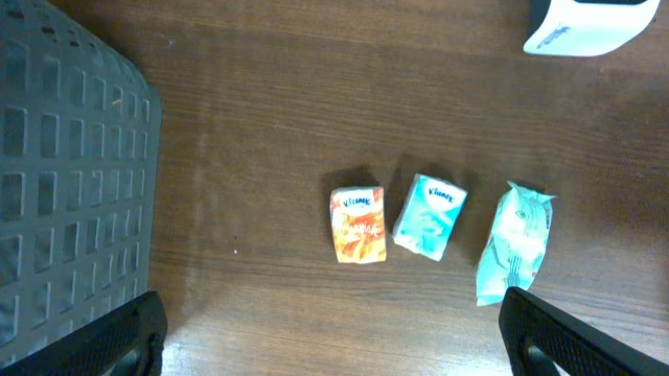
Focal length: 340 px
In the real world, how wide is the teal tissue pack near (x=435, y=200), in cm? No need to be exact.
5 cm

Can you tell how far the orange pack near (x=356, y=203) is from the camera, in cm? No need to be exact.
34 cm

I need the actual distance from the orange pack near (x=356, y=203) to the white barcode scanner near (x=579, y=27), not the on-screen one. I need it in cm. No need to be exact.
26 cm

